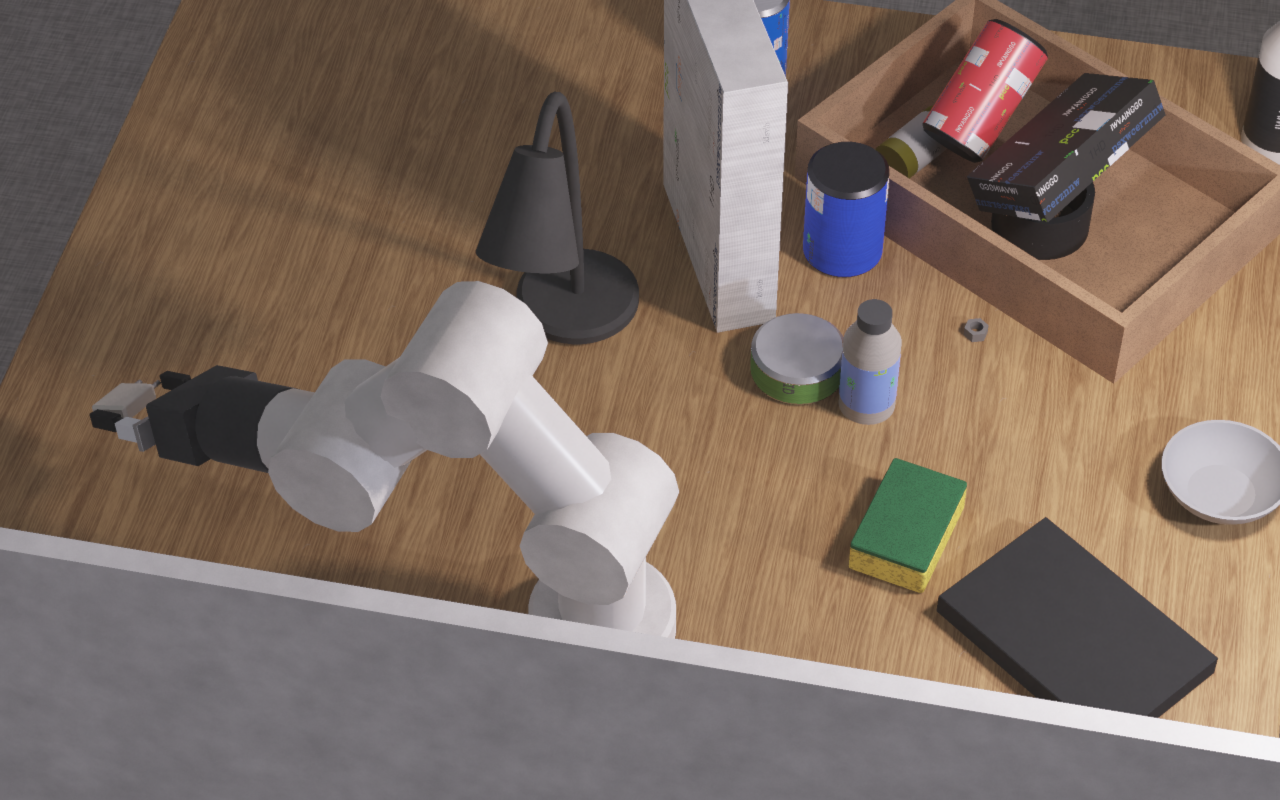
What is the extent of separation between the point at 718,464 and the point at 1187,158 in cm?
56.6

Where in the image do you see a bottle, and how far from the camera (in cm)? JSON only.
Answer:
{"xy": [870, 365], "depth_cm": 237.1}

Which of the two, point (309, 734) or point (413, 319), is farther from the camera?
point (413, 319)

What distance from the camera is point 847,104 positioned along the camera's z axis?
102.57 inches

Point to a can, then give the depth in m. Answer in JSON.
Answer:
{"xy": [797, 358], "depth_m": 2.435}

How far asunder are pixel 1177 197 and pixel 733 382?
48.3 centimetres

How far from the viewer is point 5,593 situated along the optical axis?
84.31 inches

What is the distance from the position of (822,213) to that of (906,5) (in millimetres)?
1629

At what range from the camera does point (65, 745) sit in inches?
90.47

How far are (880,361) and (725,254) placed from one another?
17.2 cm

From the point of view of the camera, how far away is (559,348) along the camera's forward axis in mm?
2491

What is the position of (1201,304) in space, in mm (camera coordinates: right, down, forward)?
(514, -87, 2522)

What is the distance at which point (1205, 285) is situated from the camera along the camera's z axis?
250.3 cm

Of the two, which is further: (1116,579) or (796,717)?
(1116,579)

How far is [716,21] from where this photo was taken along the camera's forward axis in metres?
2.335

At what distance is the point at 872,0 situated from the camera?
405.7 cm

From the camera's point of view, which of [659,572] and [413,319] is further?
[413,319]

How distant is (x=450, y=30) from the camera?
2770 mm

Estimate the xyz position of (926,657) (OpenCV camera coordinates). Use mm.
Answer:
(236, 212, 2268)
